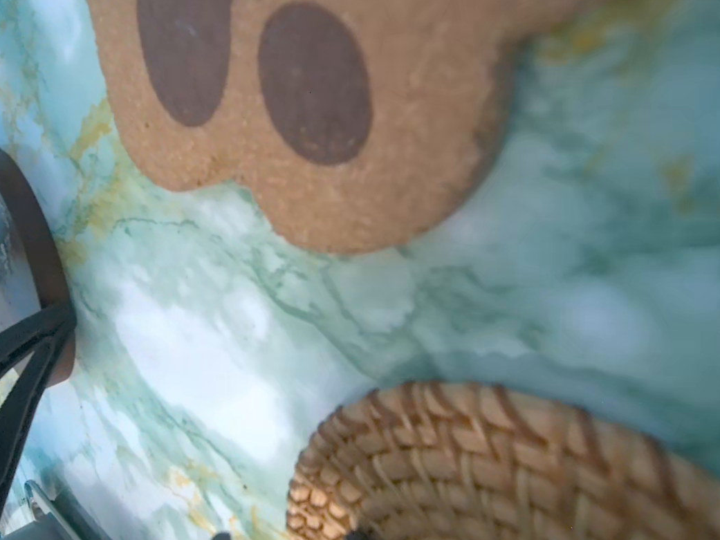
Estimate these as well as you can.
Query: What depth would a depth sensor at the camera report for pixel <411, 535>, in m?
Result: 0.083 metres
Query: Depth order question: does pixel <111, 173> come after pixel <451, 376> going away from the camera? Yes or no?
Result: yes
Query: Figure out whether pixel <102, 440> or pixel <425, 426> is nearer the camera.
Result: pixel <425, 426>
